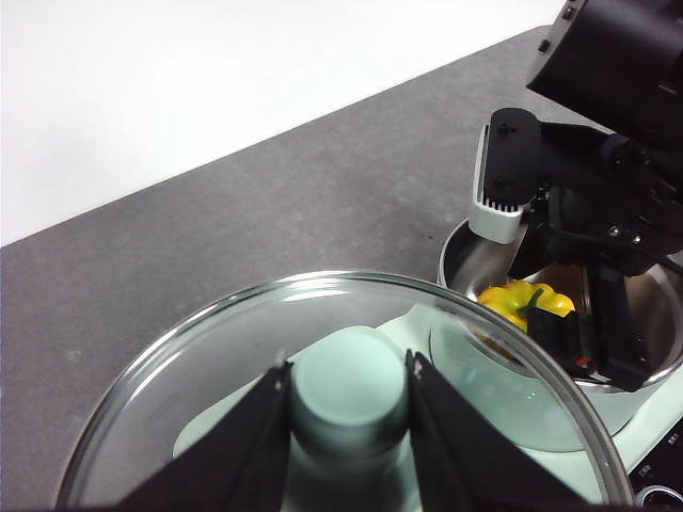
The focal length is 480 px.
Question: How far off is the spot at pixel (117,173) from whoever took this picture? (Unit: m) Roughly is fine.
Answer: 0.59 m

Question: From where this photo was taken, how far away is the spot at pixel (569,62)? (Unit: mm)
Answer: 198 mm

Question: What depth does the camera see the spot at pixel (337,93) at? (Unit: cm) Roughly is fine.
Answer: 71 cm

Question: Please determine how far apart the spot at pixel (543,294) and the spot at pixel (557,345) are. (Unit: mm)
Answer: 99 mm

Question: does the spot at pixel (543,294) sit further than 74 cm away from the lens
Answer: No

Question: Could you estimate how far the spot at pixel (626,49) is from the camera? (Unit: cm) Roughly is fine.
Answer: 19 cm

